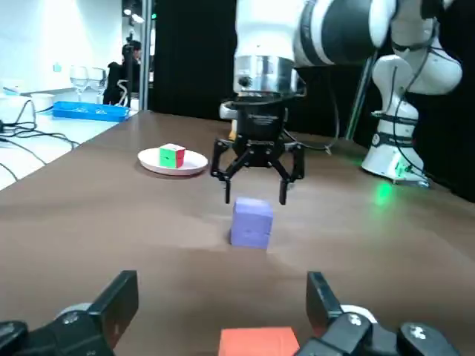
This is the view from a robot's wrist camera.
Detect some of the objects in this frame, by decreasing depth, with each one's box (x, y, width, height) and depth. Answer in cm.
wine glass: [88, 67, 19, 37], 129.9 cm
wine glass: [70, 65, 18, 37], 126.1 cm
blue plastic tray: [53, 102, 76, 20], 114.1 cm
white plate: [138, 148, 70, 28], 78.7 cm
red and green cube: [160, 143, 26, 25], 73.0 cm
purple block: [231, 197, 42, 52], 44.6 cm
orange block: [218, 327, 81, 29], 23.5 cm

